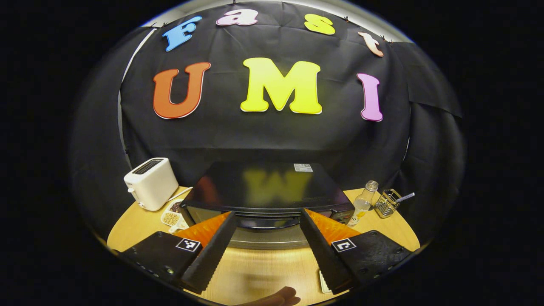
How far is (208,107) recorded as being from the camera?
1.700 feet

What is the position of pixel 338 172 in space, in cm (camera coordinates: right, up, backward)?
(38.3, -10.7, -68.3)

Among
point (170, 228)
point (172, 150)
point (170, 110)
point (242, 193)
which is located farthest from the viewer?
point (172, 150)

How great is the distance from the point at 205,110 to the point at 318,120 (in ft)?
1.694

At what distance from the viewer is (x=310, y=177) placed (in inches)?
12.68

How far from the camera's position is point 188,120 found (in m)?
0.520

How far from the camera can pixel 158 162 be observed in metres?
0.411

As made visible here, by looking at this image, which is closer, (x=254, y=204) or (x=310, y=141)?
(x=254, y=204)

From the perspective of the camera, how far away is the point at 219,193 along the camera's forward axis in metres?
0.244

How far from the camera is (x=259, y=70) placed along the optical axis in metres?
0.487

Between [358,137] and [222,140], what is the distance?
0.693 metres

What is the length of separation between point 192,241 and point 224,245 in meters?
0.038

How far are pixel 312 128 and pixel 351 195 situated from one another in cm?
40.7

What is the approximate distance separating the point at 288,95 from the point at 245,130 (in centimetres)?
26.1

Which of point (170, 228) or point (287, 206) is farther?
point (170, 228)

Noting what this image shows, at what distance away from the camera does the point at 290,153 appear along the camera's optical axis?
0.623 metres

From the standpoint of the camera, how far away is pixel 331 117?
0.580 meters

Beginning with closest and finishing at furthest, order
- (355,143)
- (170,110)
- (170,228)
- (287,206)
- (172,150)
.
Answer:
(287,206), (170,228), (170,110), (172,150), (355,143)

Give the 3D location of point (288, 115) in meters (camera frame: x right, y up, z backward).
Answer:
(0.080, 0.197, -0.569)

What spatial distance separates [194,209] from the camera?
0.196m

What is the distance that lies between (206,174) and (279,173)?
0.189 m

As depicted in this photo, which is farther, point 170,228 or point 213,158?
point 213,158

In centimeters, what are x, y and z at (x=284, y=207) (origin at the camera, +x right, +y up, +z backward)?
(2.5, -9.9, -21.3)
